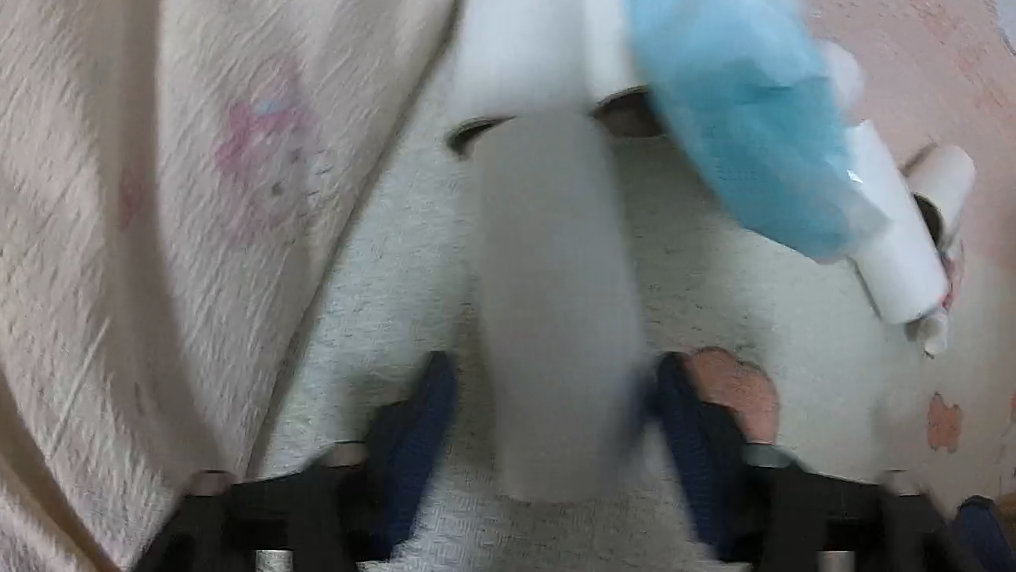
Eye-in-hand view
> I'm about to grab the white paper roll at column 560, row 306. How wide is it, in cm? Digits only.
4.2
